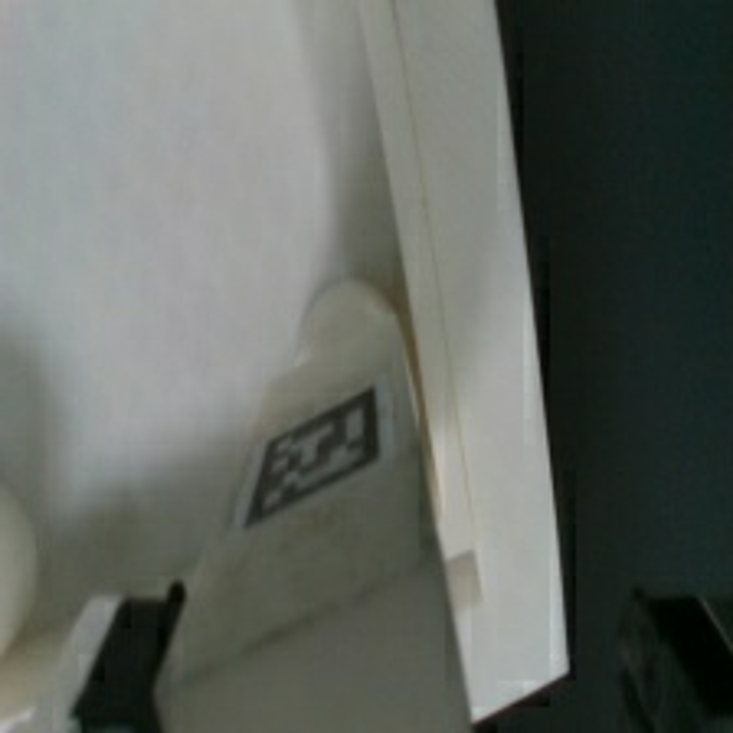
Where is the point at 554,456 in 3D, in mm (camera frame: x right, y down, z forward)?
(54, 16, 154)

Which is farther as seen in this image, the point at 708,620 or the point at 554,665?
the point at 554,665

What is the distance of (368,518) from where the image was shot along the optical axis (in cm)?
6.3

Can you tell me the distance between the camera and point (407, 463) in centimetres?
6.8

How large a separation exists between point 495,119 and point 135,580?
12.1cm

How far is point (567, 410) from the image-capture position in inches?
5.98

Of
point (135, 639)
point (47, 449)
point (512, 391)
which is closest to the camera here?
point (135, 639)

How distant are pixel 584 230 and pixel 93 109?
0.131m

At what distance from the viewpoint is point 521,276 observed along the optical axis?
0.117 meters

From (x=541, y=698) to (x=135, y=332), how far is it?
5.44 inches

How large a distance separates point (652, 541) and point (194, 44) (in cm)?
15.5

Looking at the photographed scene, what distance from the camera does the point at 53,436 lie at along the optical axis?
143 millimetres

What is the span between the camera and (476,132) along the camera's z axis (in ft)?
0.365

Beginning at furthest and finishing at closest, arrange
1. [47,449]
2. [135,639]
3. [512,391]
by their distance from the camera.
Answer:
[47,449]
[512,391]
[135,639]

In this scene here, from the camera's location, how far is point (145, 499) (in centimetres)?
14.6

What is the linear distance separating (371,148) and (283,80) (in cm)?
2.4

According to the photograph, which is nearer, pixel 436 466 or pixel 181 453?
pixel 436 466

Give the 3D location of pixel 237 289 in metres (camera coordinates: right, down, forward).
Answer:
(-0.036, -0.011, 0.138)

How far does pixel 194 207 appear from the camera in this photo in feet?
0.442

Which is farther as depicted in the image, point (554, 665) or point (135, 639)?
point (554, 665)

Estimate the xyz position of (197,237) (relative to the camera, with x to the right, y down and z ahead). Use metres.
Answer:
(-0.046, -0.018, 0.136)

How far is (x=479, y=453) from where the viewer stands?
12.3 centimetres

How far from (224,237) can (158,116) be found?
23mm
